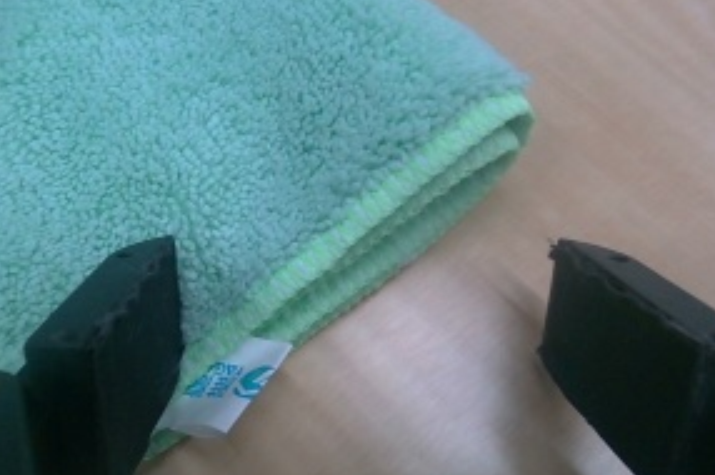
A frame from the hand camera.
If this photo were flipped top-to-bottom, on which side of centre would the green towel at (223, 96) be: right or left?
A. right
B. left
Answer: B.
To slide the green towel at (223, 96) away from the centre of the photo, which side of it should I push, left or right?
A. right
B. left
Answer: A.
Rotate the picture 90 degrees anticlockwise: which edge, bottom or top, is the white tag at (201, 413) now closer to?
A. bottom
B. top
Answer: A.
